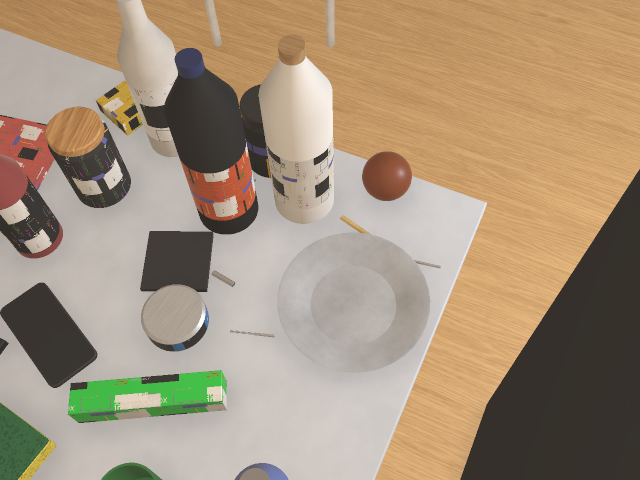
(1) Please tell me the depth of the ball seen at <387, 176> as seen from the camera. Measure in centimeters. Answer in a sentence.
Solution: The ball seen at <387, 176> has a depth from the camera of 97.1 cm.
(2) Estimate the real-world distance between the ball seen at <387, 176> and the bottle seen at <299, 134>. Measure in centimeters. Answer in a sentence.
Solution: From the ball seen at <387, 176> to the bottle seen at <299, 134> it is 18.8 cm.
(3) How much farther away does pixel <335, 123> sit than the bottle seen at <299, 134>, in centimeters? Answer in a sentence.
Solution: Behind the bottle seen at <299, 134>, at a greater camera distance, sits pixel <335, 123>, by 134.6 cm.
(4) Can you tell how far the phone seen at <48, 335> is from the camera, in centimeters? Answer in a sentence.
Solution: The phone seen at <48, 335> is at a depth of 93.0 cm.
